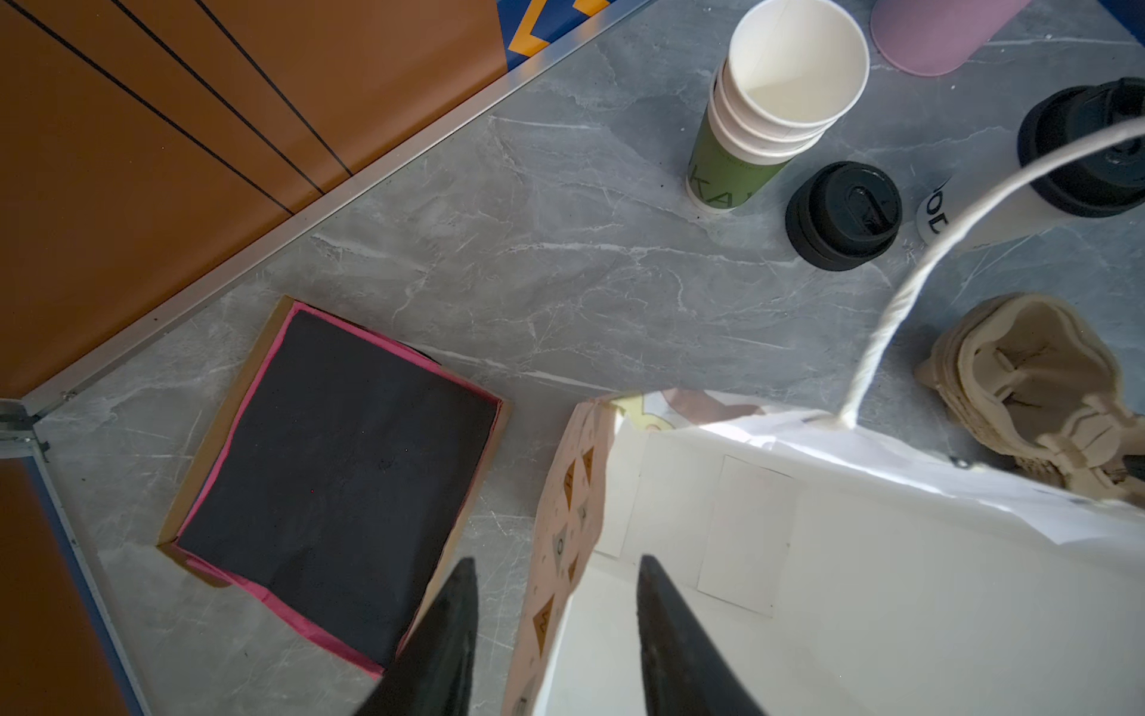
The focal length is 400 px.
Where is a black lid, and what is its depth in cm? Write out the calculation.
Position in the image: (844, 210)
Opposite edges: (810, 178), (879, 255)
Apparent size = √((879 - 810)² + (255 - 178)²) = 103 px
Physical size ≈ 8.8 cm
Depth = focal length · physical size / apparent size = 400 · 8.8 / 103 = 34.2 cm
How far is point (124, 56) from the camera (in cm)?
25.1
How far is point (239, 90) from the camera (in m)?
0.304
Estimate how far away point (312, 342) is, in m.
0.338
